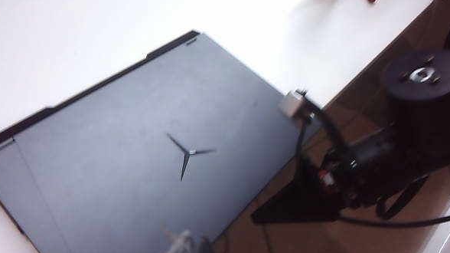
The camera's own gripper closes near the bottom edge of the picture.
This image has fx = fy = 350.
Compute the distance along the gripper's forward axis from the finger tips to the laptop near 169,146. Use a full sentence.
Along the gripper's pointing direction, the laptop near 169,146 lies ahead of the fingertips by 11.5 inches.

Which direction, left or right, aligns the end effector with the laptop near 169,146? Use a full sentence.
To grasp the laptop near 169,146, the jaws have to slide left.

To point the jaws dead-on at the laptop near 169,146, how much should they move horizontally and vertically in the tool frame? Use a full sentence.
The sideways and vertical offset from the gripper's axis to the laptop near 169,146 is 2.6 inches to the left and 6.7 inches down.

